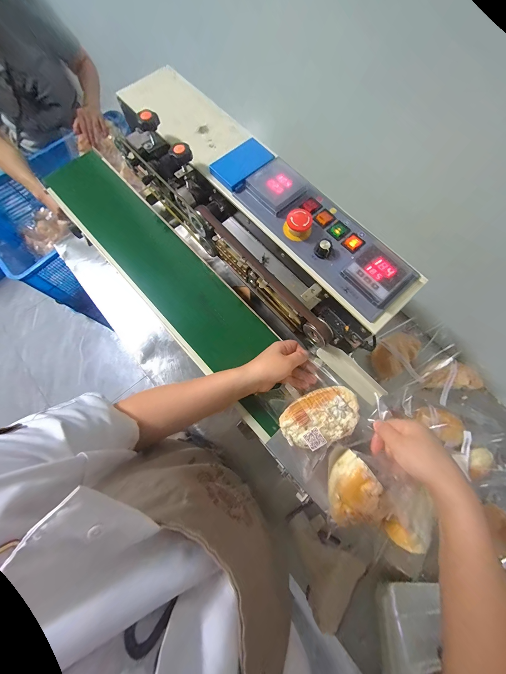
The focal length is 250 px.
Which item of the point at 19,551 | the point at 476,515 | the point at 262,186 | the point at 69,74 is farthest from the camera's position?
the point at 69,74

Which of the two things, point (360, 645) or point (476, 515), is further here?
point (360, 645)

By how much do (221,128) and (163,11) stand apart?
0.99 metres

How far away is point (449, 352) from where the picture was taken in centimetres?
54.9

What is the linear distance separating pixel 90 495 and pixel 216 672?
0.464 ft

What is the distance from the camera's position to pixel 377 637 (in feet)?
1.45

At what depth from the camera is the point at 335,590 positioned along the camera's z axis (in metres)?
0.47

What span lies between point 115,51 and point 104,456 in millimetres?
1387

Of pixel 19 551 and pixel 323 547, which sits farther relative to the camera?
pixel 323 547

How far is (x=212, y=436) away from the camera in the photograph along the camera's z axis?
0.55m

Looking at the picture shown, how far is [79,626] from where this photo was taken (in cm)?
14.5

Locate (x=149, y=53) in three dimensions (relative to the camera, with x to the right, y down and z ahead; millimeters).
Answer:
(-421, -1154, 1002)

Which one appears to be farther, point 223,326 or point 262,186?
point 223,326

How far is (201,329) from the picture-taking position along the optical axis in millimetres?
623

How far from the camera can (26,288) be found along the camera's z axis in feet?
4.41

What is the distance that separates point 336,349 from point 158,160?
1.577 feet

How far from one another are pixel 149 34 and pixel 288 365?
56.45 inches

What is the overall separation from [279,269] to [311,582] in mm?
598

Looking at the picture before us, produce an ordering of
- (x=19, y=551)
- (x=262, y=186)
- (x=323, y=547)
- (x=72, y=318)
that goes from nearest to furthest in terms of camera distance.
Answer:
(x=19, y=551) → (x=262, y=186) → (x=323, y=547) → (x=72, y=318)

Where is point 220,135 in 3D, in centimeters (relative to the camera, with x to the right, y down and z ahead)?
(-6.1, -38.2, 46.7)

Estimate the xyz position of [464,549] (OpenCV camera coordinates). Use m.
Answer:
(0.209, 0.211, 0.244)

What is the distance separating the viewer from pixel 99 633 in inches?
5.82

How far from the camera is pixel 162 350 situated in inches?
24.32
